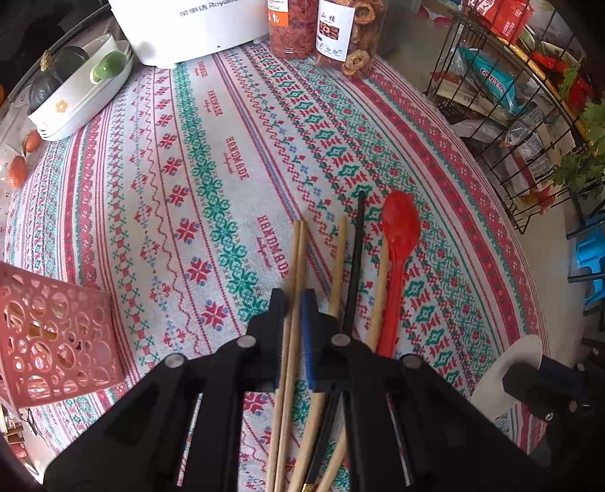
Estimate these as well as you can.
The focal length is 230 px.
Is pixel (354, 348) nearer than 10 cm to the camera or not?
Yes
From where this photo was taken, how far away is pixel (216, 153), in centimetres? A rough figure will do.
16 cm
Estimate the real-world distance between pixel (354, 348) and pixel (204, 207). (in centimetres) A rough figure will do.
12 cm
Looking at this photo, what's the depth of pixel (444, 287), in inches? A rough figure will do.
5 in
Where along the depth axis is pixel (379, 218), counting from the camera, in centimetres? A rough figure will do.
14 cm
